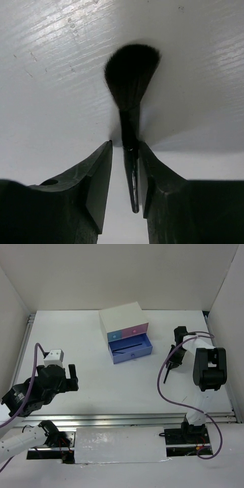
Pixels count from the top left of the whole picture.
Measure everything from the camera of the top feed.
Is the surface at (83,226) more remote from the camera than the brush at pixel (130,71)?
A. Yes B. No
B.
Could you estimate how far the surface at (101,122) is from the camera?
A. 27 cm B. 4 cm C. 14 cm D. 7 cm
C.
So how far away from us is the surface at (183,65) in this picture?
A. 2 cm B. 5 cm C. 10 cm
C.
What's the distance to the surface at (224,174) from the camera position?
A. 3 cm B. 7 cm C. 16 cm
C.
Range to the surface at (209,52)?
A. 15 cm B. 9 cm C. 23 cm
B.
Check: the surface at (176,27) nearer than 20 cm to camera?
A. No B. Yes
B.
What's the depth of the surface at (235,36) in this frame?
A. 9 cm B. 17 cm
A.
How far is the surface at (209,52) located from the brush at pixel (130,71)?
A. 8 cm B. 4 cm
B.
